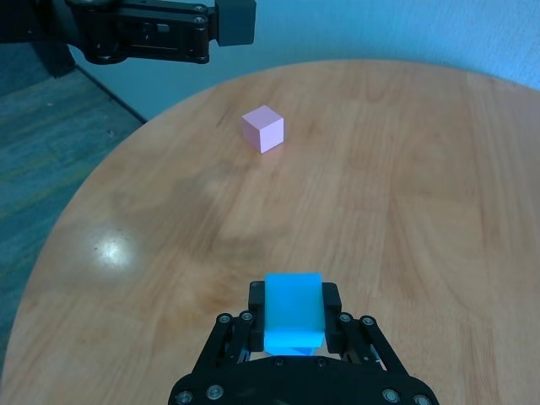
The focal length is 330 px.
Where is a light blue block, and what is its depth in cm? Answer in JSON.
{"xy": [293, 295], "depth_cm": 16.4}
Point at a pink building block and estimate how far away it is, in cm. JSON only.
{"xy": [263, 124], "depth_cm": 32.3}
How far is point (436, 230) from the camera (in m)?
0.27
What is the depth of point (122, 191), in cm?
31.2
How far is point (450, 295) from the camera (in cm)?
23.6
